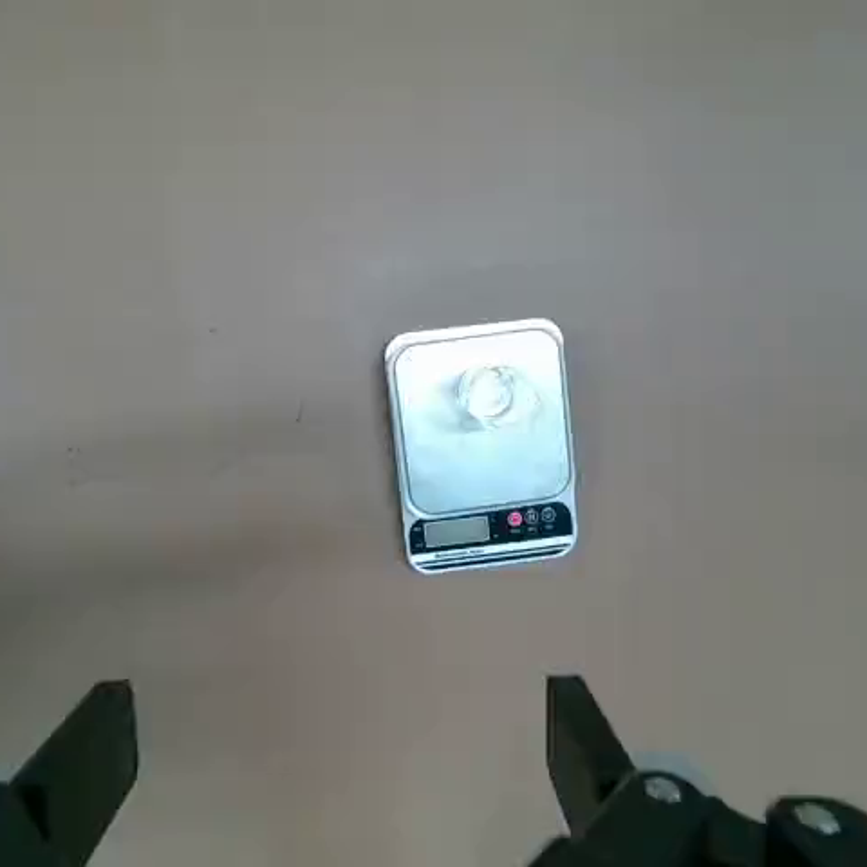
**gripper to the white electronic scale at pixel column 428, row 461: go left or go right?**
right

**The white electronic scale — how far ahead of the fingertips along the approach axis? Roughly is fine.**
about 42 cm

